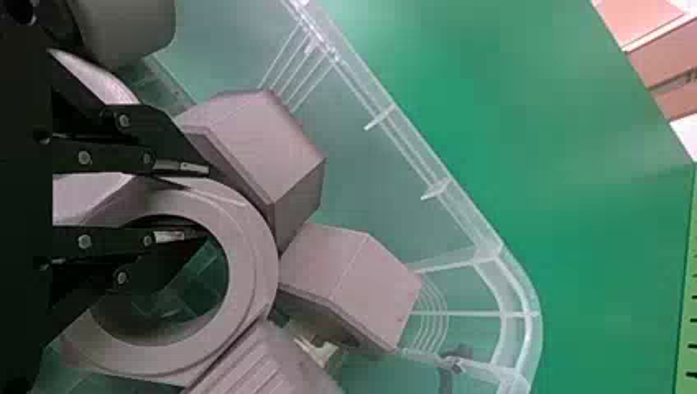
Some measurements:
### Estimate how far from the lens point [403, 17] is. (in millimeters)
446mm

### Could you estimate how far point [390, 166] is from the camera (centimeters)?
19.4cm

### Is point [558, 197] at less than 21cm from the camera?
nope

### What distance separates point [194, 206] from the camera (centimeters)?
14.2cm

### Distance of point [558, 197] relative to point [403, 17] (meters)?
0.329m

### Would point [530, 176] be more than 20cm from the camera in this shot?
yep

